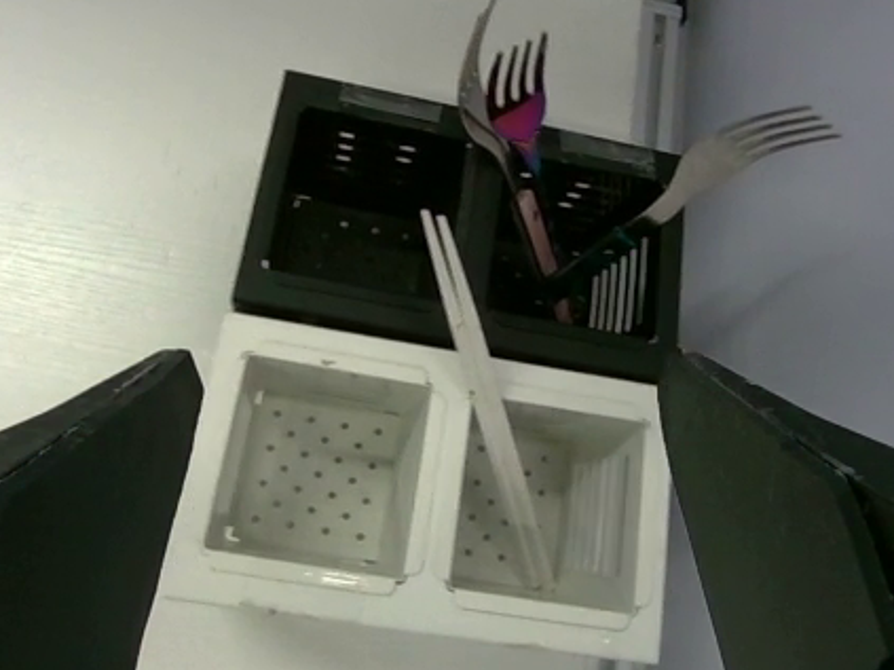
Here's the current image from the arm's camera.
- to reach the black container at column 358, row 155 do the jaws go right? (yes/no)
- No
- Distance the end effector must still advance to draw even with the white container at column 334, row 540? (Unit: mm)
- 78 mm
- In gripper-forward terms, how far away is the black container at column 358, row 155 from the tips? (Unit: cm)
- 21.3 cm
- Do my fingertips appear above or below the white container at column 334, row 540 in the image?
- Above
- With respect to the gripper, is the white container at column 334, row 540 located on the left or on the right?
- Left
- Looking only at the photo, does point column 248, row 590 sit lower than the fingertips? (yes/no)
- Yes
